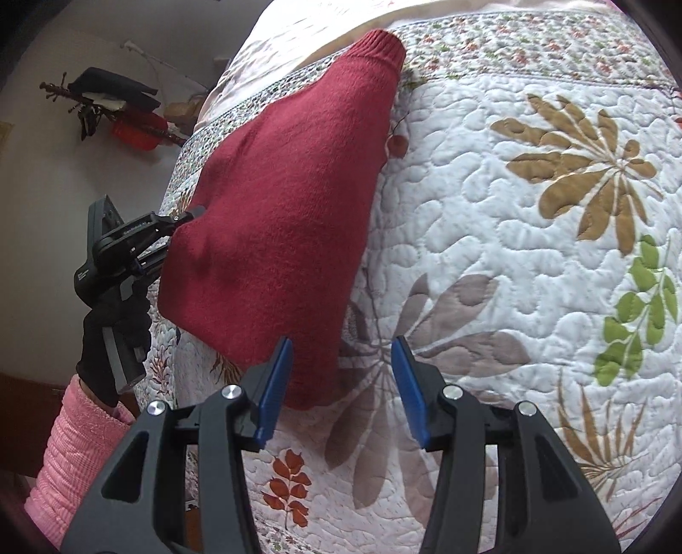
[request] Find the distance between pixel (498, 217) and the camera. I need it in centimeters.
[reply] 13.7 cm
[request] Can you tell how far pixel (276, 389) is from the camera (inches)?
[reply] 3.5 in
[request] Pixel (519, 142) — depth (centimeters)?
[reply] 13.5 cm
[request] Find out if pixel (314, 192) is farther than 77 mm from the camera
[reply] yep
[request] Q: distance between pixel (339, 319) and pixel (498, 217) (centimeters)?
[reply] 11.8 cm
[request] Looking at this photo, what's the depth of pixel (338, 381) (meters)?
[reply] 0.180 m
